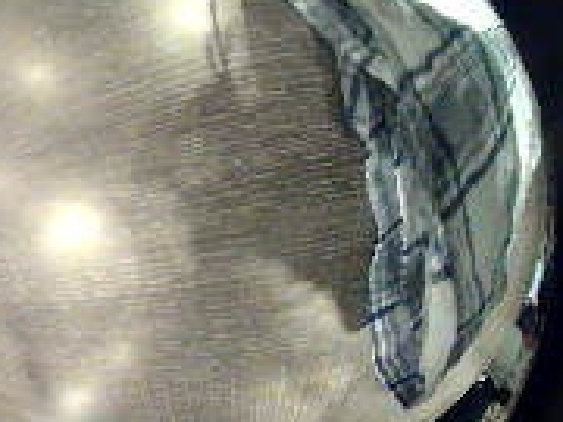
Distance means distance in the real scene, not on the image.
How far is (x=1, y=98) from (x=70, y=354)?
12.0 cm

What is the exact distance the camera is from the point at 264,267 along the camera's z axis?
0.260 feet

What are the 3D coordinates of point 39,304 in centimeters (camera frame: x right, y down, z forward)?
(-9.2, 4.2, 5.5)

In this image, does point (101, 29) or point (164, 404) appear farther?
point (164, 404)

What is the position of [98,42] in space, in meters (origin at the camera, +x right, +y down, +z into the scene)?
(-0.049, -0.058, 0.050)

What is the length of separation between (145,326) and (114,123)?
7.5 centimetres

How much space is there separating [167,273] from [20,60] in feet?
0.326

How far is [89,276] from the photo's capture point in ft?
0.199

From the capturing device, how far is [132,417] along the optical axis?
7.9cm

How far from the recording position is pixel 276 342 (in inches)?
3.45

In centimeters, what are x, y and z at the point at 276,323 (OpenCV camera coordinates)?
(0.1, 4.0, 8.6)

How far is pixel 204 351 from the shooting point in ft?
0.262

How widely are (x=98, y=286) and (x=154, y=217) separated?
0.035m

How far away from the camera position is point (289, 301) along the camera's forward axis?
8.5 cm

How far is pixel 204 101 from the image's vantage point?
6.4cm

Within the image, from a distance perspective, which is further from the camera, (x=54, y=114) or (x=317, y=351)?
(x=317, y=351)

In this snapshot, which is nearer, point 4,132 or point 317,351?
point 4,132

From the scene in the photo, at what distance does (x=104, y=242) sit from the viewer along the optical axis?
0.061 metres

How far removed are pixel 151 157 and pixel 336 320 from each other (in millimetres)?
89

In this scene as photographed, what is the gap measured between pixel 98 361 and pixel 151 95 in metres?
0.110

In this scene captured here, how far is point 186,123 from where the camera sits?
0.064 m
